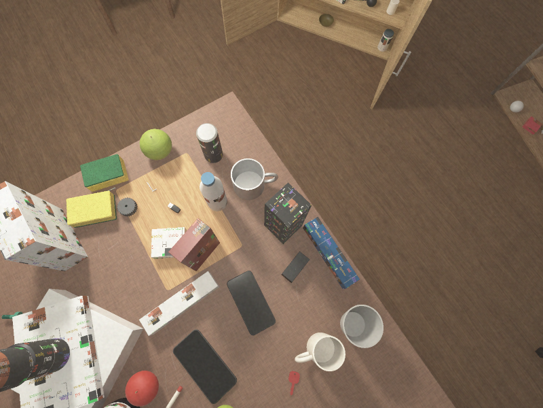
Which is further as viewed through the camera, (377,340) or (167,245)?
(167,245)

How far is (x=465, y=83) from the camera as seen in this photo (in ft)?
6.93

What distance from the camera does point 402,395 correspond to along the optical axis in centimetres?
79.9

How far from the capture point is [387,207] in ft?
6.11

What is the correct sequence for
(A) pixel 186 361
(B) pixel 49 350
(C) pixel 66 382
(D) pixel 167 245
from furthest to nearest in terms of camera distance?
1. (D) pixel 167 245
2. (A) pixel 186 361
3. (C) pixel 66 382
4. (B) pixel 49 350

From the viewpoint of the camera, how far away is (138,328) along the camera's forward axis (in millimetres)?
798

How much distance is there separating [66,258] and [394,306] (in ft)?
4.84

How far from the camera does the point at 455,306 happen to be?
67.53 inches

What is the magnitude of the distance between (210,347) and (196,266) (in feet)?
0.64

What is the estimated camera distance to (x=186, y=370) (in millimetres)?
796

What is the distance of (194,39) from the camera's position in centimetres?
215.9

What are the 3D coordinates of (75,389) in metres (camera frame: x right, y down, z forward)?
(-0.403, 0.380, 0.698)

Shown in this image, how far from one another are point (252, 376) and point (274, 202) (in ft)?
1.38

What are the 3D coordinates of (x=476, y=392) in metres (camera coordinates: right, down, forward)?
(0.969, 0.889, 1.601)

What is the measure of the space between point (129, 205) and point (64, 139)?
1.36 m

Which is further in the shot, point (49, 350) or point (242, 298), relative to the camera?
point (242, 298)

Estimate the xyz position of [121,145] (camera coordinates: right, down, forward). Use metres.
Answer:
(-0.851, -0.334, 1.929)

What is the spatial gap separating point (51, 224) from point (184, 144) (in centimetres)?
38.9

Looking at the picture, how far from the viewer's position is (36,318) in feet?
2.41

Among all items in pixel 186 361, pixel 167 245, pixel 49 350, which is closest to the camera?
pixel 49 350

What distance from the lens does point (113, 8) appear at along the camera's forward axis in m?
2.21

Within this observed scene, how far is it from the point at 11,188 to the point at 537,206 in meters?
2.34
